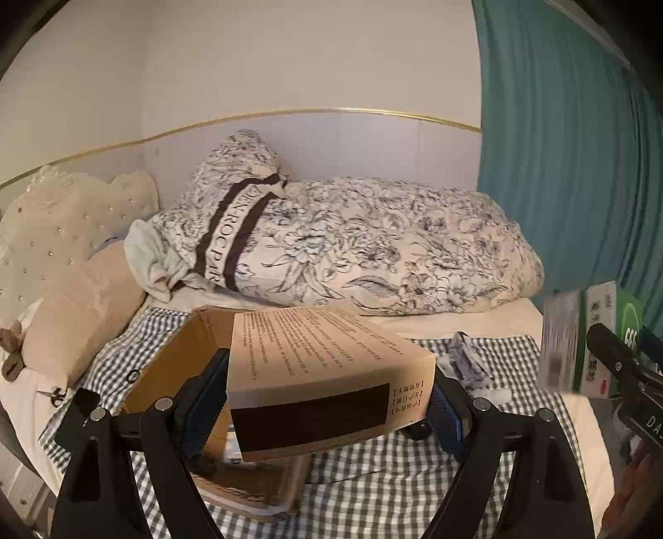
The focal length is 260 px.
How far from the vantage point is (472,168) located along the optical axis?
104.1cm

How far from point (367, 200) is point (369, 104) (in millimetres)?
660

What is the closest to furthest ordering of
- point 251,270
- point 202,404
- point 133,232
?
point 202,404 < point 251,270 < point 133,232

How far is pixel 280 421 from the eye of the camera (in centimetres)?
6.8

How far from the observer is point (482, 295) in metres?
0.606

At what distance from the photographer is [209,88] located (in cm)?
105.6

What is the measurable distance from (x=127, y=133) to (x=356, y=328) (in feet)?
6.324

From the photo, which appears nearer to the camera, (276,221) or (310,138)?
(276,221)

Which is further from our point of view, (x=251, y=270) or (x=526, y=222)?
(x=526, y=222)

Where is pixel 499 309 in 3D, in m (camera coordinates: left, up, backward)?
(-0.534, -0.073, -0.632)

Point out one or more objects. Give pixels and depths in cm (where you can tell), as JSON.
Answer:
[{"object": "crumpled wrapper", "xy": [466, 361], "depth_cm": 42.8}, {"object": "beige pillow", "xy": [79, 307]}, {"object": "open carton", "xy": [174, 357], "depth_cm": 35.0}, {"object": "studded headboard", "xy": [62, 216]}, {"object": "tan box", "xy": [332, 373], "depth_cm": 7.5}, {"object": "bed", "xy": [477, 321], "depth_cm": 59.8}]

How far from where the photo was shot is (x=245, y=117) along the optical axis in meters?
1.130

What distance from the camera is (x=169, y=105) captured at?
3.682ft

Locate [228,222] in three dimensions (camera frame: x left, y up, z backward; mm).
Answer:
(238, 158, -612)

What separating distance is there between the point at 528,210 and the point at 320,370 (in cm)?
164.2

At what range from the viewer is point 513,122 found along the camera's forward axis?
0.865 m

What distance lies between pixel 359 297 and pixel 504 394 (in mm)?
398

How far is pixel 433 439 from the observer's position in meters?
0.343
